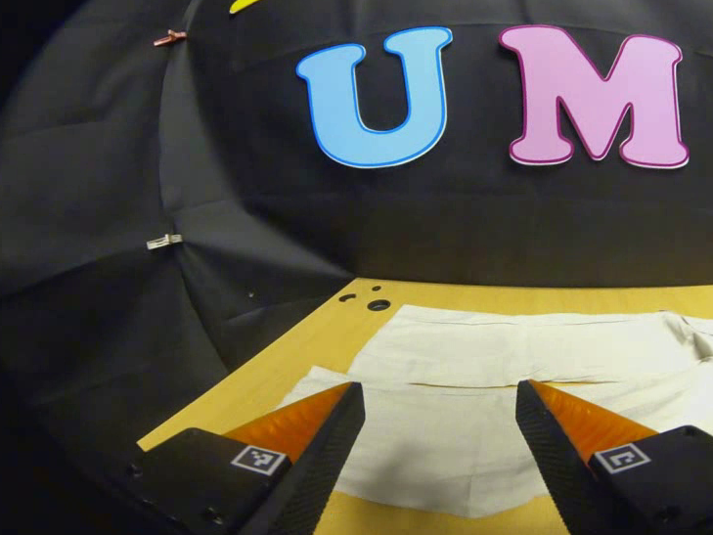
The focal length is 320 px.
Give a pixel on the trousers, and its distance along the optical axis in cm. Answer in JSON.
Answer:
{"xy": [558, 376], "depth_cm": 36.1}

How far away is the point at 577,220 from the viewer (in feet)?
1.53

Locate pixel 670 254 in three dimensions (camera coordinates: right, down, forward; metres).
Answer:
(0.625, -0.017, 0.395)

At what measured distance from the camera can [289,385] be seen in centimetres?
48.9

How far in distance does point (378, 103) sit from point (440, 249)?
1.219 ft

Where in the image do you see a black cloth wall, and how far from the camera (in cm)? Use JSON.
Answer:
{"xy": [500, 241], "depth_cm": 57.1}

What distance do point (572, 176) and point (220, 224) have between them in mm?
860

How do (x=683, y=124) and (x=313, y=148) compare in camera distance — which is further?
(x=313, y=148)

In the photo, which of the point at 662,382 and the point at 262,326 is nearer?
the point at 662,382

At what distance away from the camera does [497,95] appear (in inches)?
16.12

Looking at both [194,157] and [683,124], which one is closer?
[683,124]

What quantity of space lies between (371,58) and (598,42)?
417mm

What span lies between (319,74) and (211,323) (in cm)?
79.0

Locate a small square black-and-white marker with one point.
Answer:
(259, 461)

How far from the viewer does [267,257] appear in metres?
0.86

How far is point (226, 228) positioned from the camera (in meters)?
0.83

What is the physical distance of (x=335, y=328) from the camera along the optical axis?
64.0cm

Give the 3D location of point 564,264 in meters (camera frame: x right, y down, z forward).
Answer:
(0.420, -0.001, 0.535)

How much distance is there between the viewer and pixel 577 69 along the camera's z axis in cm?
30.9

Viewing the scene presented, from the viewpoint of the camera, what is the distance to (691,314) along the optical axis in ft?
1.10
